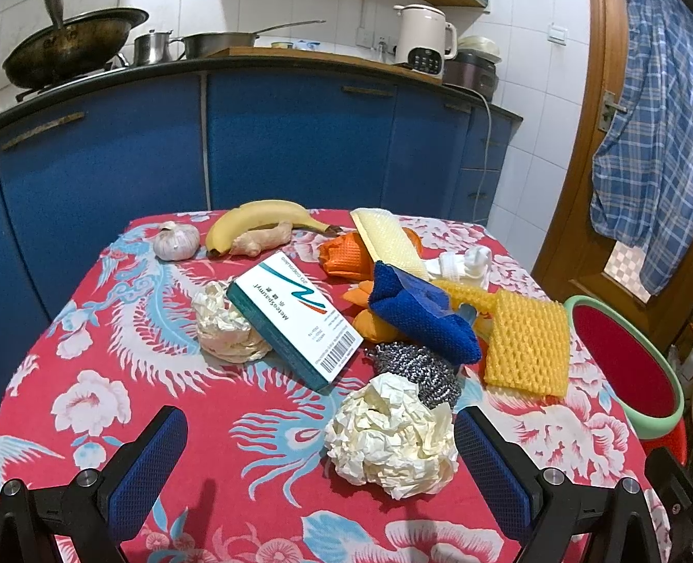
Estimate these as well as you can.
1. At what distance from the camera does the spot at (516, 181) appear? [inches]
48.5 inches
2. Along the viewing direction, how far away is the crumpled paper ball at (390, 435)? [inches]
5.4 inches
3. Estimate the camera's range to the steel scourer at (415, 372). [inches]
7.3 inches
4. Please tell me the depth of the bench at (207, 459) as seen from the camera. [inches]
5.9 inches
5. Am I right that the spot at (152, 376) is closer to the camera than the spot at (354, 187), or not? True or false?
true
6. Estimate the camera's range to the spot at (423, 333). [inches]
8.0 inches
7. Compute the depth of the spot at (373, 123) in camera coordinates. [inches]
27.8 inches
8. How far does the spot at (456, 263) lie from the point of view of this shot? [inches]
11.8 inches
